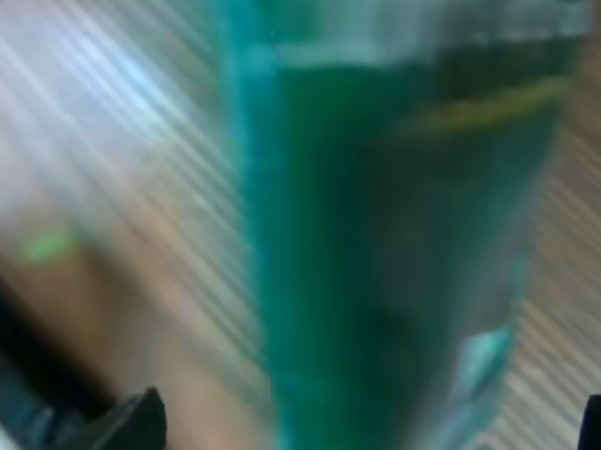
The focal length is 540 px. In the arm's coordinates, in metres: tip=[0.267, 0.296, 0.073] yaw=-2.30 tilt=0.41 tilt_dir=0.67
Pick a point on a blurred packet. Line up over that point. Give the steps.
Blurred packet: pixel (394, 225)
Spot straight below the gripper: (482, 245)
Offset right in the image: about -0.030 m
Offset up in the image: about 0.003 m
Image right, in the arm's axes = (cos(yaw), sin(yaw)) = (cos(-2.30), sin(-2.30)) = (-0.666, -0.746)
Image up, in the arm's axes = (-sin(yaw), cos(yaw)) = (0.746, -0.666)
Move = offset right * image right + offset up * image up = -0.030 * (-0.666, -0.746) + 0.003 * (0.746, -0.666) = (0.022, 0.020) m
Target = tip + move = (0.267, 0.296) + (0.022, 0.020) = (0.289, 0.316) m
Length of the move = sqrt(0.022^2 + 0.020^2) = 0.030 m
Lined up to begin with (within 0.02 m)? 0.030 >= 0.02, so no
